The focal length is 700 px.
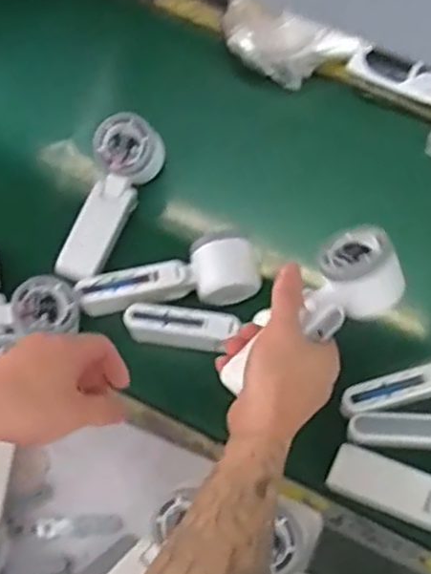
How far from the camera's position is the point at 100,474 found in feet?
1.998

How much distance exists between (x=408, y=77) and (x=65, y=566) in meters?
0.565

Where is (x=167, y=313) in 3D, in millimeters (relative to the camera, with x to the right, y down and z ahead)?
(-42, 24, 625)

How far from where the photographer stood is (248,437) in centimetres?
45.4

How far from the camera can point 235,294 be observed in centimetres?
64.7

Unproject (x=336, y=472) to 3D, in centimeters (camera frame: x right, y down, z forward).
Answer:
(10.4, 15.9, 59.3)

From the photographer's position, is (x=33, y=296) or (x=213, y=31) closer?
(x=33, y=296)

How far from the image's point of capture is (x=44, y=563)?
570 millimetres

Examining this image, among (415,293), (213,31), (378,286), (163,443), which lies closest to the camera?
(378,286)

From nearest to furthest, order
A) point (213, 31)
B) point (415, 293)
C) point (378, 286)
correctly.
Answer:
point (378, 286), point (213, 31), point (415, 293)

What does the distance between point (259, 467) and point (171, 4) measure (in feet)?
1.828

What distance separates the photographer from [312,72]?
2.487 ft

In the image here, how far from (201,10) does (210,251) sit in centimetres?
30.6

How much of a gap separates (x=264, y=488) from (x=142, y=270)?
0.272m

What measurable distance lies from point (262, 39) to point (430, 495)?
0.466m

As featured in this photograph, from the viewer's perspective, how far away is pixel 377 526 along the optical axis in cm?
58.2

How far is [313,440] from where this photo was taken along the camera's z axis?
0.616 metres

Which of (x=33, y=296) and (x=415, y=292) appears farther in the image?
(x=415, y=292)

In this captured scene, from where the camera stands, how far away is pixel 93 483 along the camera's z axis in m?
0.607

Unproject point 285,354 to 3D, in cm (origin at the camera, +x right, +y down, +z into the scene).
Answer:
(4.9, 4.8, 49.6)

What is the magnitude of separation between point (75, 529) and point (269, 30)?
50.9 cm

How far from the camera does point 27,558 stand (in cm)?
57.1

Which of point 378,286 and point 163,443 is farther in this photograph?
point 163,443
